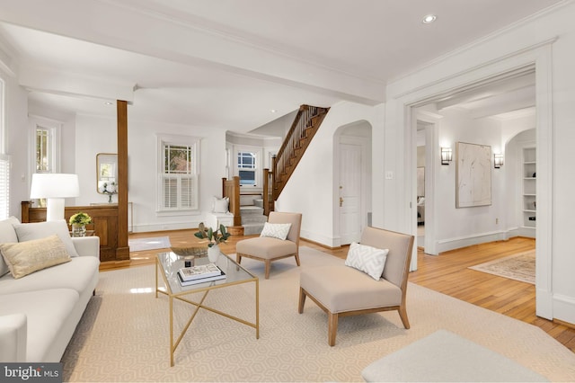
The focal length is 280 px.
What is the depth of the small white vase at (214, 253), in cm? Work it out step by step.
Edges: (213, 244), (213, 262)
Actual span ≈ 17.2 cm
Span in pixels = 262 − 244 = 18 px
Depth = focal length × actual span / span in pixels = 280 × 17.2 / 18 = 267.6 cm
